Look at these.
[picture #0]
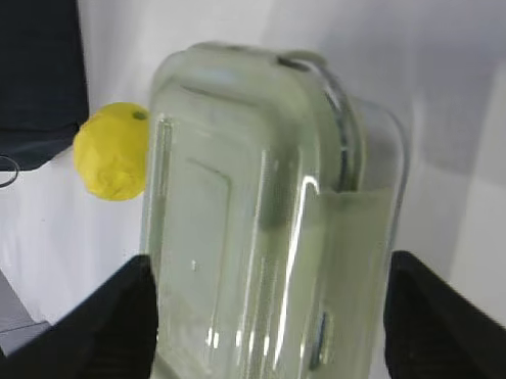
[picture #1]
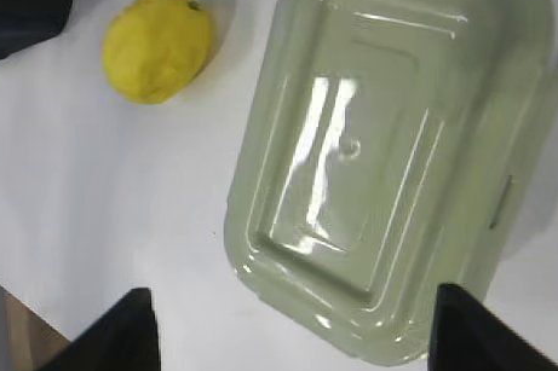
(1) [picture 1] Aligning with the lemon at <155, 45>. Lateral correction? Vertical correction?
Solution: 6.2 cm to the left and 2.2 cm up, then it's aligned.
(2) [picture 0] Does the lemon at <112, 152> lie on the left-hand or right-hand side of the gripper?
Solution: Left!
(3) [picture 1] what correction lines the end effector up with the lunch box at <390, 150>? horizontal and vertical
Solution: 3.6 cm to the right and 0.5 cm up to line up with the lunch box at <390, 150>.
